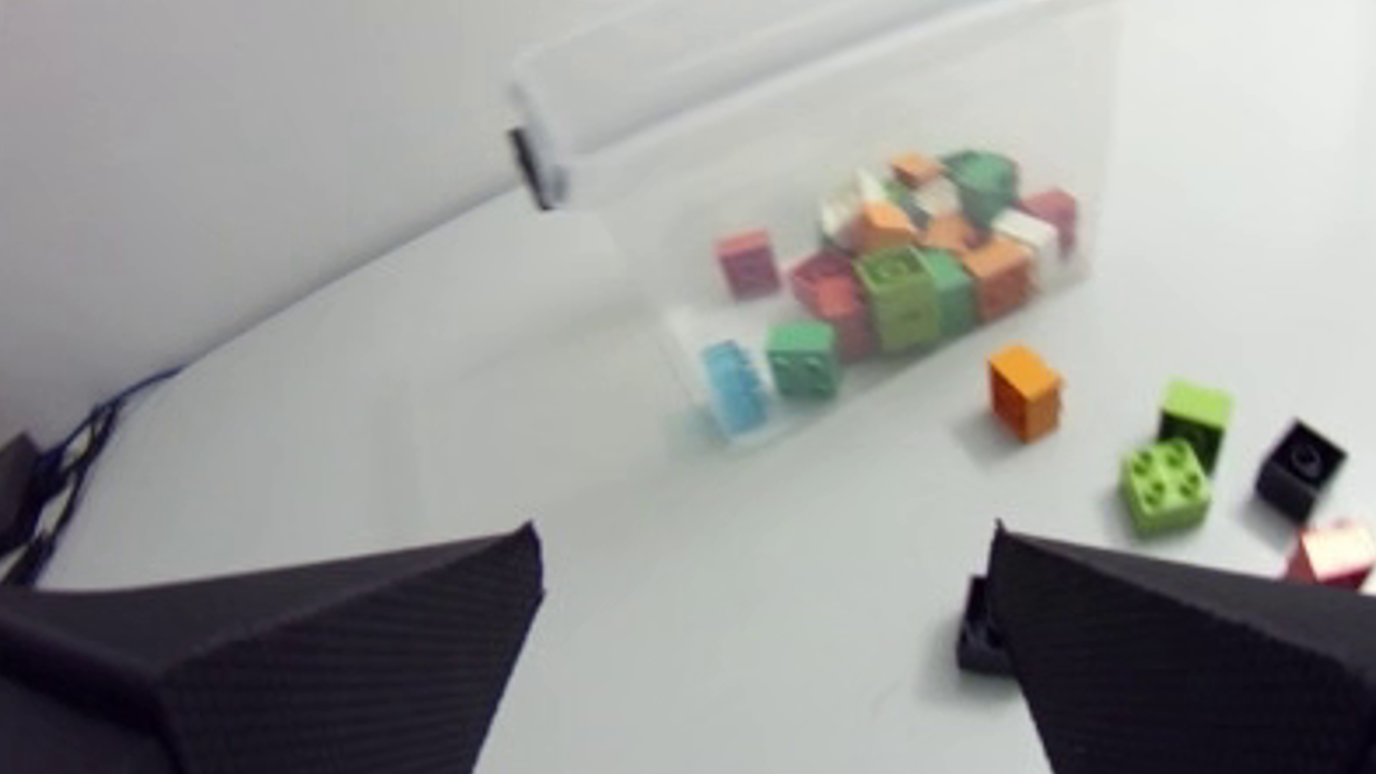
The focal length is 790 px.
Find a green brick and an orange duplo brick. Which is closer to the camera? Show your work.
Green brick: at (1164, 478), depth ≈ 29.1 cm
Orange duplo brick: at (1024, 383), depth ≈ 33.3 cm
Depths: 29.1 < 33.3
Answer: green brick
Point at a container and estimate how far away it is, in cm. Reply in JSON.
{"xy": [821, 127], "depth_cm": 29.0}
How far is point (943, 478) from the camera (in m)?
0.35
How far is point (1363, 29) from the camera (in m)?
0.57
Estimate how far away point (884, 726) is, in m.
0.27
